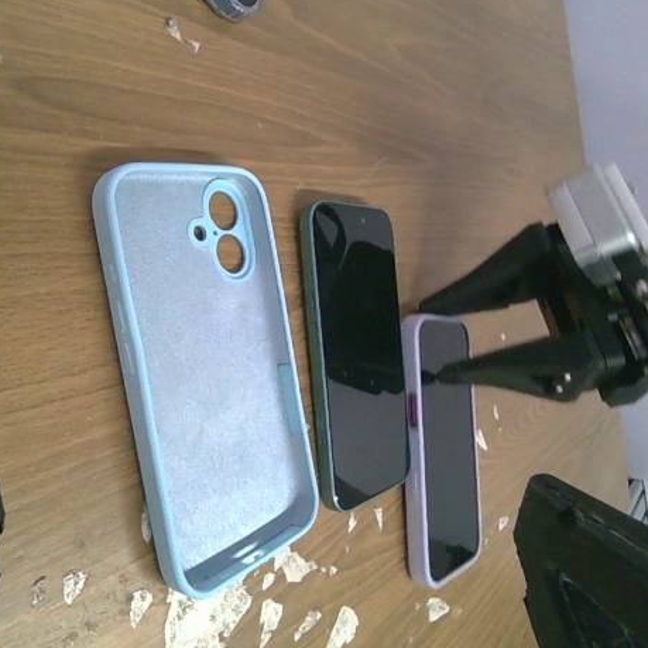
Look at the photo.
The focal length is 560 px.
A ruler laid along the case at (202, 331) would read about 15.1 centimeters.
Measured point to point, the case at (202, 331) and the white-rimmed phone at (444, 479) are 19.0 centimeters apart.
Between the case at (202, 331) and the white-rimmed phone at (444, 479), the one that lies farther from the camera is the white-rimmed phone.
